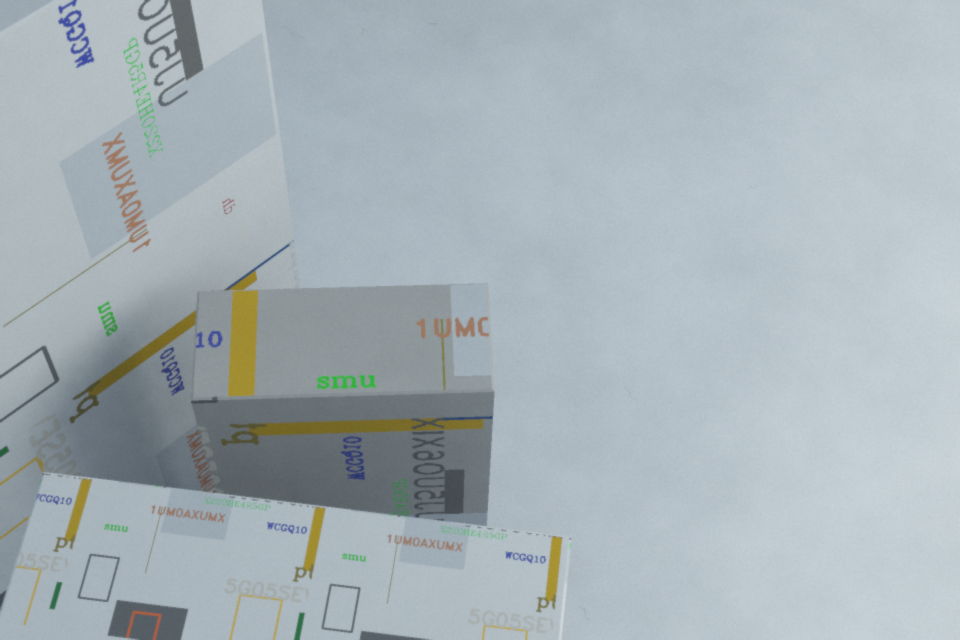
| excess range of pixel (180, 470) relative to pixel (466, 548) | 0.170 m |
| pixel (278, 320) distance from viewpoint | 0.511 m |
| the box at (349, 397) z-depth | 0.498 m |
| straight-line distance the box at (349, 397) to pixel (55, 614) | 0.113 m |
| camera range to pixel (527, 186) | 0.765 m |
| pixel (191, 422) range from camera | 0.605 m |
